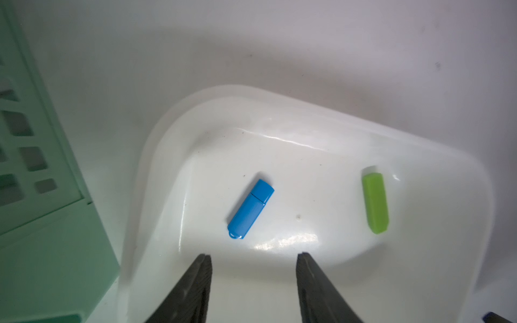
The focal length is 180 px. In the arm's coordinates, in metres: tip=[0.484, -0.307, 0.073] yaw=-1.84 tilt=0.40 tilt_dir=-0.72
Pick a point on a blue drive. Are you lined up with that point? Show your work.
Blue drive: at (252, 206)
Going straight down, the gripper lands at: (243, 213)
Error right in the image ≈ 0.008 m
Error up in the image ≈ 0.005 m
Image right, in the arm's axes = (cos(yaw), sin(yaw)) = (cos(-1.84), sin(-1.84)) = (-0.266, -0.964)
Image up, in the arm's axes = (-sin(yaw), cos(yaw)) = (0.964, -0.266)
Move = error right × image right + error up × image up = 0.008 × (-0.266, -0.964) + 0.005 × (0.964, -0.266) = (0.003, -0.009) m
New position = tip + move = (0.484, -0.307) + (0.003, -0.009) = (0.487, -0.316) m
Distance to move = √(0.003² + (-0.009)²) = 0.009 m
Lined up (within 0.02 m)? 0.009 < 0.02, so yes
